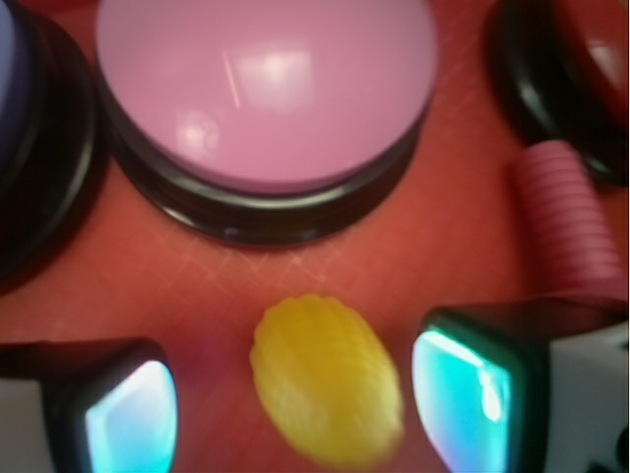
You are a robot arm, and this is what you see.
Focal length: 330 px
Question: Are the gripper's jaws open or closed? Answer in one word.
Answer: Open

Question: Depth reading at the pink button at pixel (265, 90)? Answer in cm. Answer in JSON.
Answer: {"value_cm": 6.0}

Question: How much distance separates the camera from the spot at pixel (325, 378)? Answer in cm. Answer in JSON.
Answer: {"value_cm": 5.5}

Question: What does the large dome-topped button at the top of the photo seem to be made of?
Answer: Shiny plastic

Question: Work out which of the spot at (246, 225) and the spot at (393, 273) is closer to the camera. Answer in JSON.
Answer: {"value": "spot at (246, 225)"}

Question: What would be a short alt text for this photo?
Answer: Gripper approaching a small yellow ridged object

Question: Along the camera's viewing axis, how much farther is the spot at (205, 331) than the spot at (282, 77)? Answer in cm. Answer in JSON.
Answer: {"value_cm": 2.4}

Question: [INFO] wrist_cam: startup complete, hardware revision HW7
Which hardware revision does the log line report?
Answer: The log line reports hardware revision HW7.

